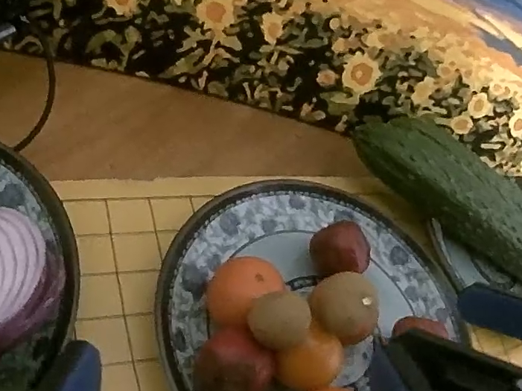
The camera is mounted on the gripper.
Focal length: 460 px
the pale round fruit located at column 278, row 317 camera depth (m) = 0.17
the pale round fruit located at column 278, row 317 to the blue-patterned plate located at column 270, row 220 straight line (m) = 0.09
depth at the blue-patterned plate located at column 270, row 220 (m) = 0.25
